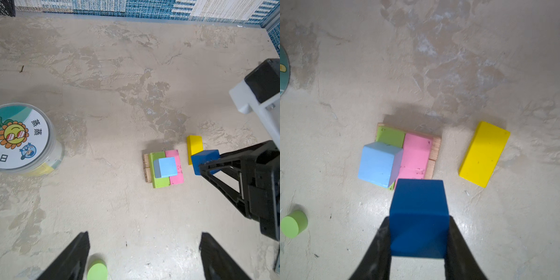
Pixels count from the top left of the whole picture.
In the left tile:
- fingertips to the round tin at (13,137): 15.7 cm to the left, 0.1 cm up and 11.2 cm forward.
- TCP to the dark-blue cube at (204,159) along tool axis: 13.5 cm.
- the dark-blue cube at (204,159) lateral side: Right.
